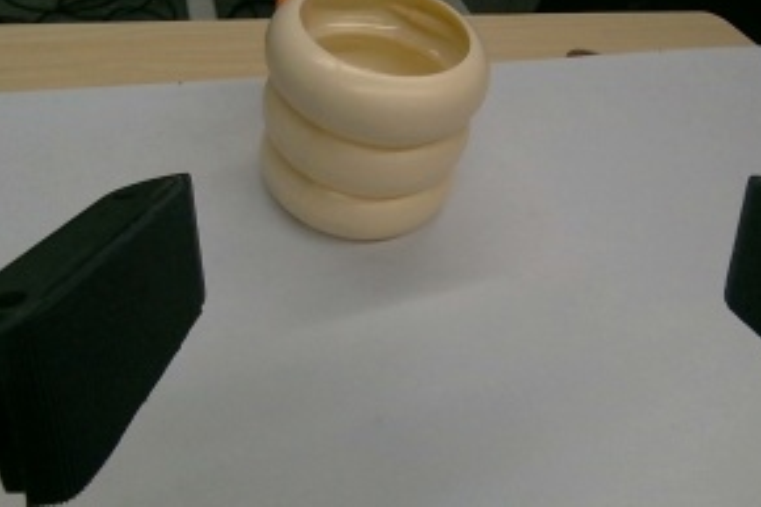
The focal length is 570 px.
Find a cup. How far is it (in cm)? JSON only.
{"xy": [373, 106], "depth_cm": 23.0}
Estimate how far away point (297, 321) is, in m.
0.256
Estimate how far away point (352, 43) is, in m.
0.295
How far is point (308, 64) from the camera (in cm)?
23.1
